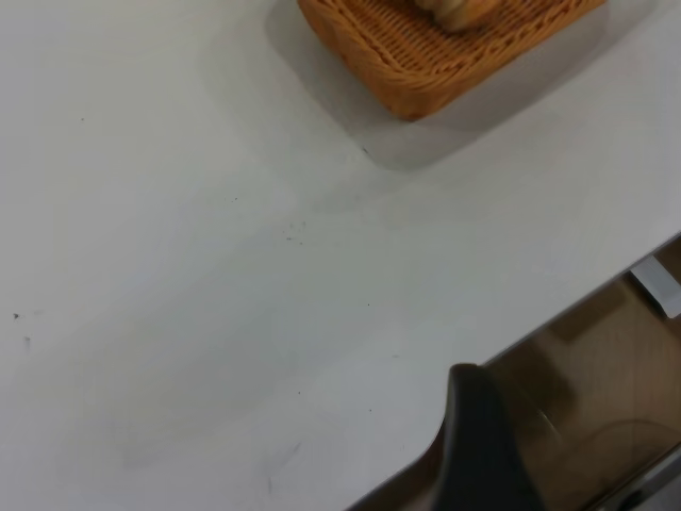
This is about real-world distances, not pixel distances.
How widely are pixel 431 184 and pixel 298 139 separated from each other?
108 millimetres

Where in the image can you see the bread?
(458, 12)

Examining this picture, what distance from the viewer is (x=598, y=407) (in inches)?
49.74

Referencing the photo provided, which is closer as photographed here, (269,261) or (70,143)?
(269,261)

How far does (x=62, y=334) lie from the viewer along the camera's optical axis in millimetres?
443

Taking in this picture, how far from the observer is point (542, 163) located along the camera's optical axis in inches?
19.20

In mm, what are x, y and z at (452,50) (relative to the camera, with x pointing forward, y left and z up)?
(518, -83, 168)

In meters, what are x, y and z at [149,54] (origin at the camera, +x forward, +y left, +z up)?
(0.537, 0.162, 0.171)

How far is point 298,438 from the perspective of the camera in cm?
41.1

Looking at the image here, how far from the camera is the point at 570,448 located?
1.234 m

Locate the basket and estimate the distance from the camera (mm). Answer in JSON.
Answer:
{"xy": [426, 80], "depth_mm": 402}

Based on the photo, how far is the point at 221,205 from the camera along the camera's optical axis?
480mm

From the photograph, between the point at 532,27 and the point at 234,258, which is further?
the point at 234,258

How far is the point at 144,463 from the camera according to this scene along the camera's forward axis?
408mm

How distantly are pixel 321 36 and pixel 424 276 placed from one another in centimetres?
20.8

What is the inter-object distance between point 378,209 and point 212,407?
0.180 metres

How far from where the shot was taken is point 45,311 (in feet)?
1.478

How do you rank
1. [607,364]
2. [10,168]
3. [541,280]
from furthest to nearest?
[607,364] → [10,168] → [541,280]

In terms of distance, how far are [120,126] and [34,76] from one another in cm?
9.1
